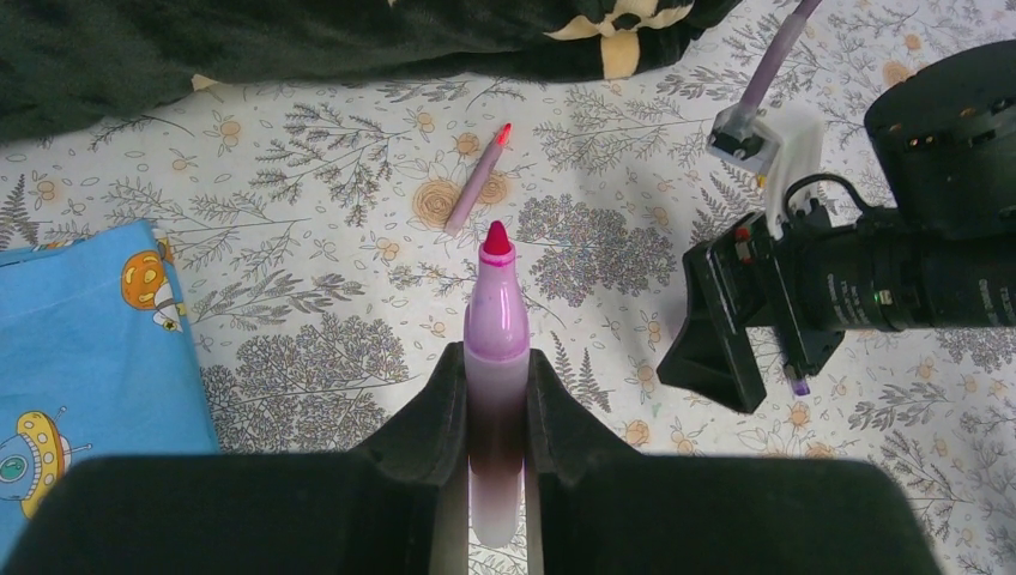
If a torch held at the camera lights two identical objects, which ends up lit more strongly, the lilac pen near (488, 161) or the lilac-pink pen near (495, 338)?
The lilac-pink pen.

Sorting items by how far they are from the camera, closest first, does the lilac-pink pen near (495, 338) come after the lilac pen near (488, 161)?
No.

